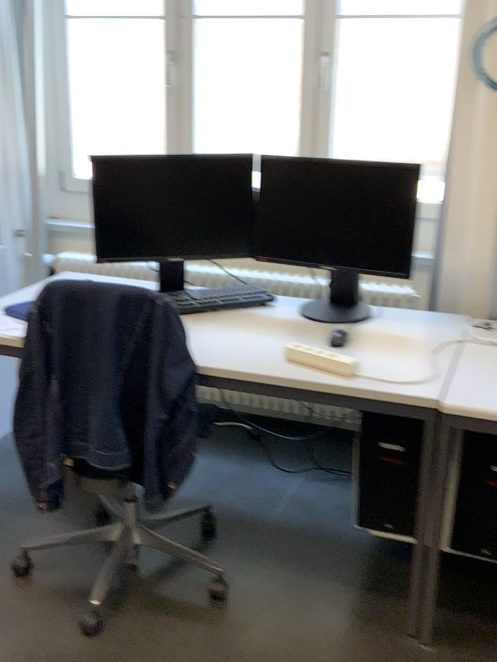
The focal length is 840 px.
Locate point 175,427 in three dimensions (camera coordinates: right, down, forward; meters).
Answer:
(-0.20, 0.27, 2.37)

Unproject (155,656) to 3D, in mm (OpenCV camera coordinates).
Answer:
(-251, 882, 2290)

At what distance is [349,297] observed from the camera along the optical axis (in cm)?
286

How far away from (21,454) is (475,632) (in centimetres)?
139

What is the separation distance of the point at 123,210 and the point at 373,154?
115cm

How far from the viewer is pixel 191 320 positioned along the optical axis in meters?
2.72

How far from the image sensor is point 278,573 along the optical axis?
8.78 ft

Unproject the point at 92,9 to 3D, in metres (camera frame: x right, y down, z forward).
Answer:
(-0.78, -1.61, 4.19)

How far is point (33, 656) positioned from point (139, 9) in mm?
2721

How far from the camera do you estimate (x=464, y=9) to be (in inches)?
108

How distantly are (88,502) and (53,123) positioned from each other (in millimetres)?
1809

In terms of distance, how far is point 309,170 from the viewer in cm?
278

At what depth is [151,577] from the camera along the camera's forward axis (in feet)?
8.52

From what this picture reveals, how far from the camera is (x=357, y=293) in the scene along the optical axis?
2.94m

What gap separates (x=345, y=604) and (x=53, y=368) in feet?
3.65

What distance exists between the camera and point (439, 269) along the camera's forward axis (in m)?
2.97

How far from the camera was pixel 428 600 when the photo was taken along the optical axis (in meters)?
2.43
